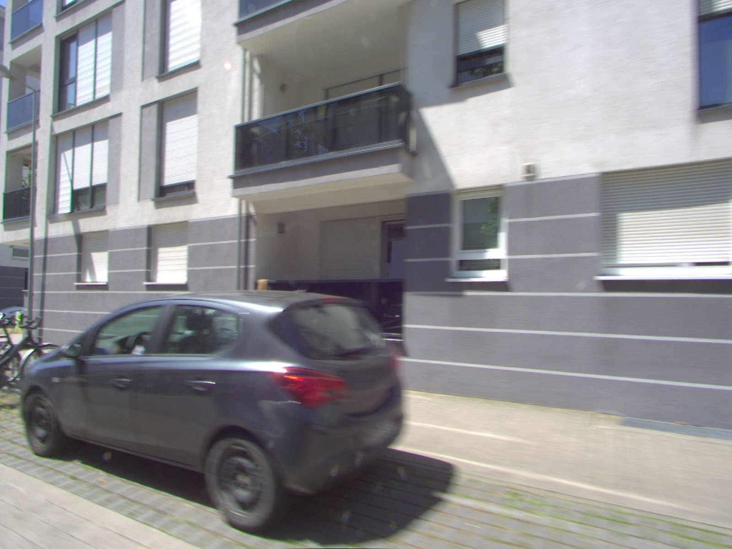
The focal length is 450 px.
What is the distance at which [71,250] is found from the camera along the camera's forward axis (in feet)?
38.8

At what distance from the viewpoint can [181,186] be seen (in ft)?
33.1

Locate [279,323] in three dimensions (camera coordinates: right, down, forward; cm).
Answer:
(-58, 32, 296)

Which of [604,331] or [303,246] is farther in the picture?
[303,246]

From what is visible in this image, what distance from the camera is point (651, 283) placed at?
5708 millimetres

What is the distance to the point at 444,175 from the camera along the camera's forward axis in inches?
277

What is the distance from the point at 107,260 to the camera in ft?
37.1

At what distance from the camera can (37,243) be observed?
12.7 m

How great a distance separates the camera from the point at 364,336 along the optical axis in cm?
384

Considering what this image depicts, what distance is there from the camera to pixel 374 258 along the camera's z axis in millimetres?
9251

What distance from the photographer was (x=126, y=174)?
10.8 m

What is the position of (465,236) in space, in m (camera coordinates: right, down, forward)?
(1.53, -0.57, 7.12)

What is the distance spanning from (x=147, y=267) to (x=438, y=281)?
710 cm

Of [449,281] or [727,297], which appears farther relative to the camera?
[449,281]

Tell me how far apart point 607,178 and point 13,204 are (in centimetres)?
1657

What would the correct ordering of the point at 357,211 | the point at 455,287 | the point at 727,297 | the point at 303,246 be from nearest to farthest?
the point at 727,297 < the point at 455,287 < the point at 357,211 < the point at 303,246

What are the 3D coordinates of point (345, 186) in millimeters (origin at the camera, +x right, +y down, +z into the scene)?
(-356, -1430, 7655)

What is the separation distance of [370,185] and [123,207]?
22.8ft

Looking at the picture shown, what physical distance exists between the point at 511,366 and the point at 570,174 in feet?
8.56

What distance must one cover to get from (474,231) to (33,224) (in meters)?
12.5

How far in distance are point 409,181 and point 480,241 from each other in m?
1.45

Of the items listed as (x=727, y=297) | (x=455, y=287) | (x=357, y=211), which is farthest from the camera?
(x=357, y=211)

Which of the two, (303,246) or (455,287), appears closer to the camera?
(455,287)
